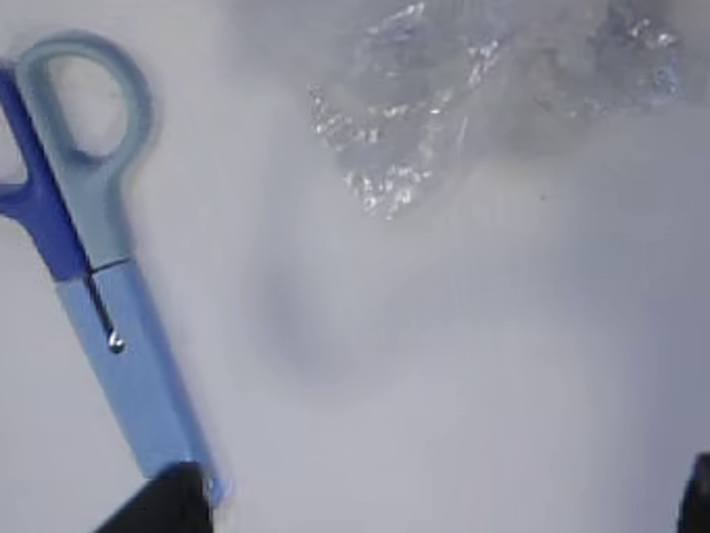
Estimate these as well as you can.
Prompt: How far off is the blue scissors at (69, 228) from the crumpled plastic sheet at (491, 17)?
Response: 11.5 centimetres

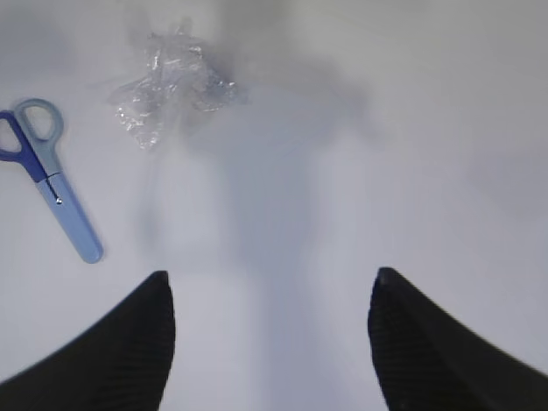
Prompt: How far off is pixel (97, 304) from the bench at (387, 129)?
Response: 26.0 centimetres

